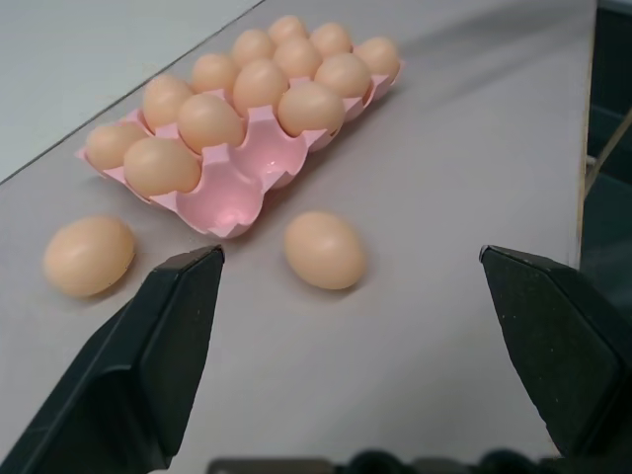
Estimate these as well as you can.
Operator: What is the Euclidean distance between the spot at pixel column 582, row 238 and the spot at pixel column 181, row 412, in centimeters? Answer in a sentence.
Robot: I'd say 24.3 centimetres.
Operator: what depth is the spot at pixel column 181, row 412 at
In centimeters, please. Tell me briefly.
Robot: About 7.3 centimetres.
Operator: Give the depth of the spot at pixel column 582, row 238 relative to the camera. In centimeters, please. Tell me briefly.
Robot: Depth: 22.8 centimetres.
Operator: Give me the depth of the spot at pixel column 278, row 72. In centimeters, please. Tell me briefly.
Robot: 27.6 centimetres.
Operator: Tell me: the spot at pixel column 524, row 296 or the spot at pixel column 486, row 61, which is nearer the camera? Answer in a sentence.
Robot: Pretty sure it's the spot at pixel column 524, row 296.
Operator: In three-dimensional space, how far apart are the spot at pixel column 50, row 187 and the spot at pixel column 486, row 61, in centimeters? Answer in a sentence.
Robot: They're about 37.9 centimetres apart.
Operator: Is the spot at pixel column 50, row 187 at a shallower depth than the spot at pixel column 129, row 98? Reply YES or NO.
Robot: YES
